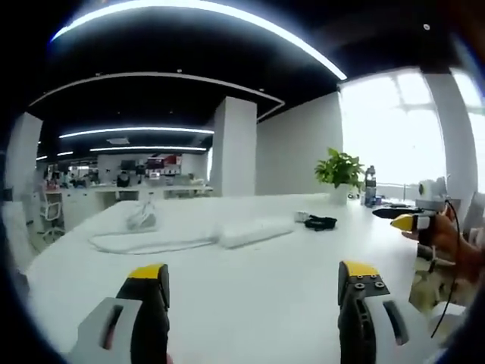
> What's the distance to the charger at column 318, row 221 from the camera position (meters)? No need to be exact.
approx. 0.43 meters
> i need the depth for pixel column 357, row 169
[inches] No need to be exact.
approx. 35 inches
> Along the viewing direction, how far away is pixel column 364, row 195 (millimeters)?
approx. 793 millimeters
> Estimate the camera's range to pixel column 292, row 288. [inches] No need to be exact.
approx. 7 inches
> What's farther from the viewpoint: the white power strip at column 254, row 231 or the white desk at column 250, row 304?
the white power strip
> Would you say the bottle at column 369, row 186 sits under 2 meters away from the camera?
yep
